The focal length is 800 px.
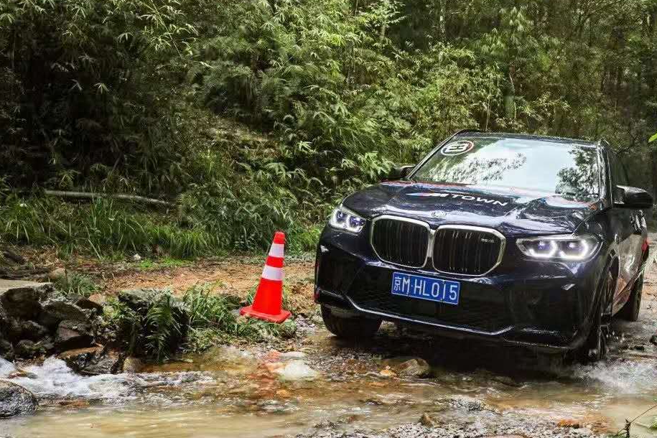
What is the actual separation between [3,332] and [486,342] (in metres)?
3.32

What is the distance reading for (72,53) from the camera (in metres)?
10.4

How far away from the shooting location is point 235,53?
1488cm

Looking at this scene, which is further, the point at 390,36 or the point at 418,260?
the point at 390,36

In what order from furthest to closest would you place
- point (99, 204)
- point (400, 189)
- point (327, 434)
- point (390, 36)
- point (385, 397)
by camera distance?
point (390, 36) > point (99, 204) > point (400, 189) > point (385, 397) > point (327, 434)

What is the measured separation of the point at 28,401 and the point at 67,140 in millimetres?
7149

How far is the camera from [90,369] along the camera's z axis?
5352 millimetres

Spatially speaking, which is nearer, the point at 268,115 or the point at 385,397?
the point at 385,397

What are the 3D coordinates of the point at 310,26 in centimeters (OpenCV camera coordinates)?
(-35, -380, 1582)

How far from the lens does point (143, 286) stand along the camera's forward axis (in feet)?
26.4

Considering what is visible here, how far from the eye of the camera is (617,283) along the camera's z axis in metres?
6.17

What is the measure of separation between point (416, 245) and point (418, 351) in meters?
1.15

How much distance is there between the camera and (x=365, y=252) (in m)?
5.59

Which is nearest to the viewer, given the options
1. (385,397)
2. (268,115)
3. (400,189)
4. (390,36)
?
(385,397)

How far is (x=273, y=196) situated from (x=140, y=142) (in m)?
2.30

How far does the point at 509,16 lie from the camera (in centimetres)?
2194

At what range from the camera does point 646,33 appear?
96.0ft

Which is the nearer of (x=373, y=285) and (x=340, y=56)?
(x=373, y=285)

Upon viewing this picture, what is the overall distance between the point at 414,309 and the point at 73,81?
7.14 meters

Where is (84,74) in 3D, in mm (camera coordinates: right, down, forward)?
(-3257, -1929, 10725)

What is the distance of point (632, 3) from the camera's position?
2624 cm

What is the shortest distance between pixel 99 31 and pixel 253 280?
417 cm

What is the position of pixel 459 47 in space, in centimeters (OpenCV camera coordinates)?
(352, -460, 2141)
